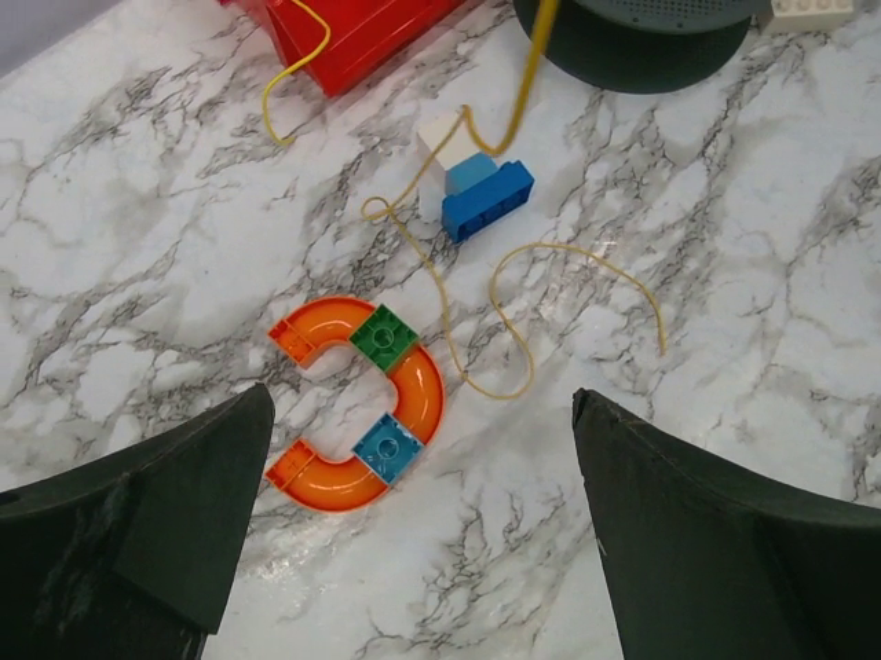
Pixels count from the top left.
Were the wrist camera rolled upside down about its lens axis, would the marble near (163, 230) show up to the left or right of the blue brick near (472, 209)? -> right
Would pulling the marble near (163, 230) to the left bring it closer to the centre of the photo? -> no
